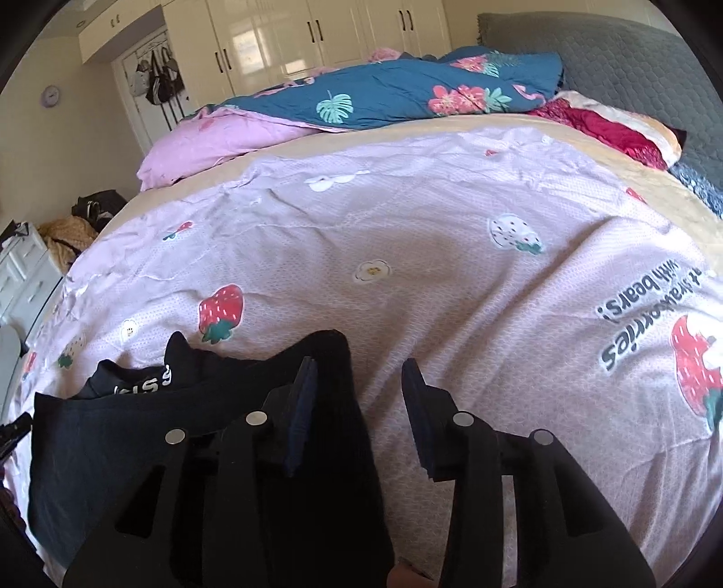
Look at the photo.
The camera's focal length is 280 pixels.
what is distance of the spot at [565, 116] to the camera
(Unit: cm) 60.3
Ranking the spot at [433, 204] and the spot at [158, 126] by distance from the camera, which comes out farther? spot at [158, 126]
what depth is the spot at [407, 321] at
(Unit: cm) 19.0
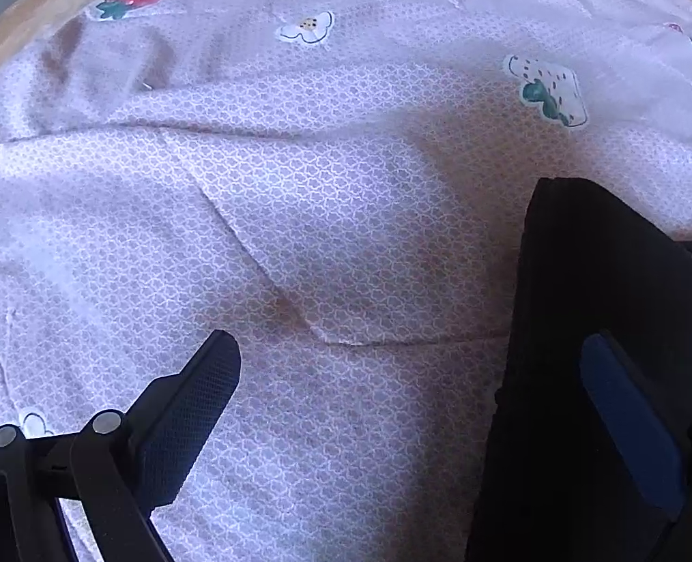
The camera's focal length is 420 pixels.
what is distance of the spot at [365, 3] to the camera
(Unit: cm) 22.4
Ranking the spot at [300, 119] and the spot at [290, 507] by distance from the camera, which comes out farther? spot at [300, 119]
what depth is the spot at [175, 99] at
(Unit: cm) 16.7
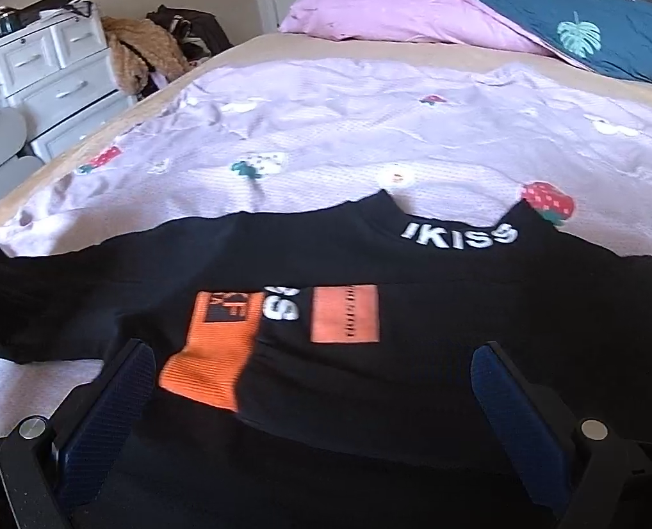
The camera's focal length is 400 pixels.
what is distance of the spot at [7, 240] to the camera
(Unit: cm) 38.1
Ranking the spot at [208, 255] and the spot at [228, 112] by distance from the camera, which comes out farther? spot at [228, 112]
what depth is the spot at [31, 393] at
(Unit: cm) 21.9
